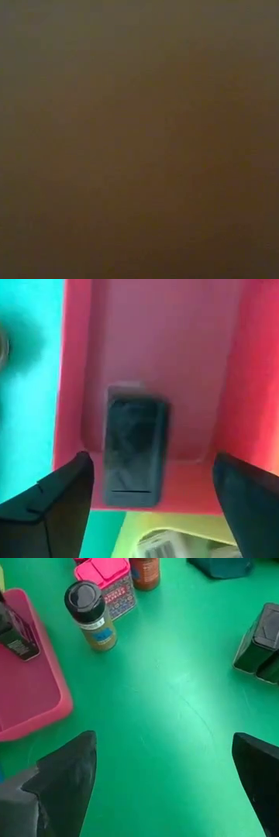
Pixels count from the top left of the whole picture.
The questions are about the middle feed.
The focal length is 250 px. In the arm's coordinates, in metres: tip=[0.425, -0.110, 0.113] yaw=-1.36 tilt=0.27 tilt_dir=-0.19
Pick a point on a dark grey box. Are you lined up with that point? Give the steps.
Dark grey box: at (135, 453)
Where the gripper would land: (146, 456)
Offset right in the image ≈ -0.005 m
Offset up in the image ≈ 0.001 m
Image right, in the arm's axes = (cos(yaw), sin(yaw)) = (cos(-1.36), sin(-1.36)) = (0.209, -0.978)
Image up, in the arm's axes = (-sin(yaw), cos(yaw)) = (0.978, 0.209)
Move = offset right × image right + offset up × image up = -0.005 × (0.209, -0.978) + 0.001 × (0.978, 0.209) = (0.000, 0.005) m
Goal = tip + move = (0.425, -0.110) + (0.000, 0.005) = (0.425, -0.105) m
Length of the move = √(0.000² + 0.005²) = 0.005 m
Lined up (within 0.02 m)? 0.005 < 0.02, so yes
